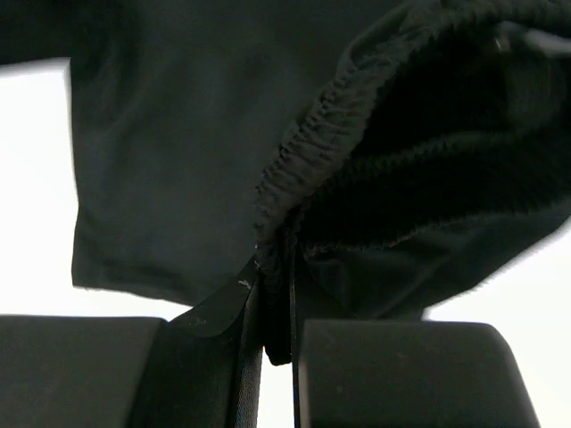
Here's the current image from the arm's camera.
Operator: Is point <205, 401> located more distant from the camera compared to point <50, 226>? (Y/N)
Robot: N
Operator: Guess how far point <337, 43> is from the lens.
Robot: 0.204 meters from the camera.
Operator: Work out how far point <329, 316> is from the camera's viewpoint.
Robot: The camera is 0.079 meters from point <329, 316>.
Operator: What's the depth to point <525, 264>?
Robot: About 0.236 meters.
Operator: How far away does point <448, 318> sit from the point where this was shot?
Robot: Looks like 0.266 meters.
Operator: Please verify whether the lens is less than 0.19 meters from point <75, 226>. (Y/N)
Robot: N
